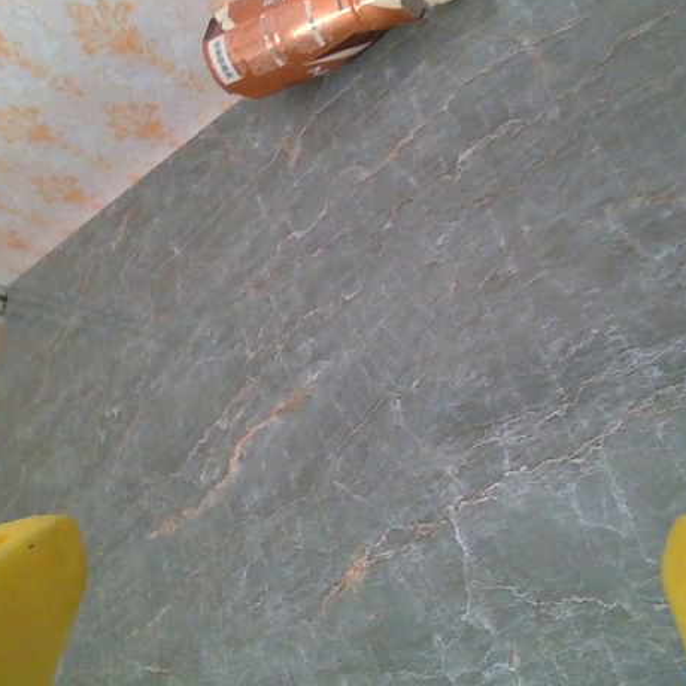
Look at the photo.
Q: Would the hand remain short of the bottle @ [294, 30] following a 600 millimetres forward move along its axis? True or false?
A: False.
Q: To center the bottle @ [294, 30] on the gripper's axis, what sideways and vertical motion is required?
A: You'd move 4.5 centimetres to the left and 7.8 centimetres up.
